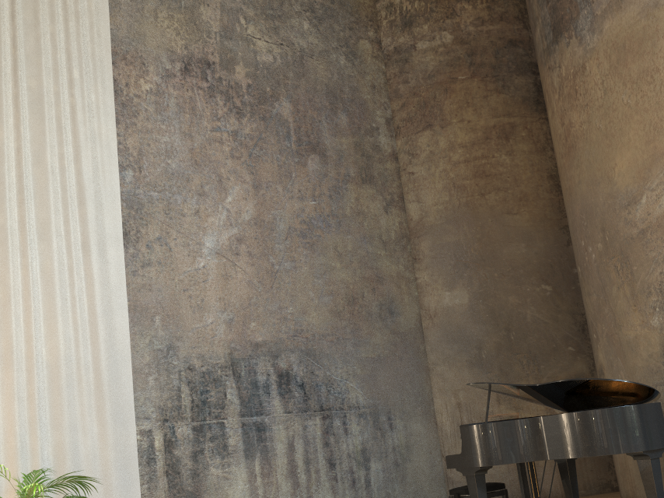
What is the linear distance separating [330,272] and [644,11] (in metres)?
4.11

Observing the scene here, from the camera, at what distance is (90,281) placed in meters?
6.26

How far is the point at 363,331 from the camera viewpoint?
8196 mm

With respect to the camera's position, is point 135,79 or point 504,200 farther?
point 504,200

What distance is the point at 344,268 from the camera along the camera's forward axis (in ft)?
27.3

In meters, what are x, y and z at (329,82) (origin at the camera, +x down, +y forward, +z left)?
(-2.14, 9.13, 0.04)

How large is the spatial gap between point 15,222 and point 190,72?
2.78m

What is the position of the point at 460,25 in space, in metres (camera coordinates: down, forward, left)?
(-3.01, 9.68, -1.75)

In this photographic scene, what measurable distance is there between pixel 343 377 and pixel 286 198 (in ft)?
7.21

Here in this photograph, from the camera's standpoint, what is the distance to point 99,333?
6136mm

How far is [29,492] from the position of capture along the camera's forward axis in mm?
4580

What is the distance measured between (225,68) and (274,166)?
126 centimetres

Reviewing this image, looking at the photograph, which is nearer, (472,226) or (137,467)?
(137,467)

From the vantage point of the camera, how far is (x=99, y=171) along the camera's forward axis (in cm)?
669

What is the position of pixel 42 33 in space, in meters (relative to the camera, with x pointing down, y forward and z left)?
(-2.04, 6.74, 2.76)

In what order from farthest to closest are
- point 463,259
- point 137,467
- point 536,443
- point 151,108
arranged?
point 463,259 → point 151,108 → point 137,467 → point 536,443

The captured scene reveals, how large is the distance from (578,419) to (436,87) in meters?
5.65

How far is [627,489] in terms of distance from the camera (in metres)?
6.87

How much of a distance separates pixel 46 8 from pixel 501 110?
5595 millimetres

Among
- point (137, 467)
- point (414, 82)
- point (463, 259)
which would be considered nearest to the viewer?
point (137, 467)

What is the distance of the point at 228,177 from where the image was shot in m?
7.73

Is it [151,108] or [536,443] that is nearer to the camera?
[536,443]

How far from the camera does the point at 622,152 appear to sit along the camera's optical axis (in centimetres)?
669
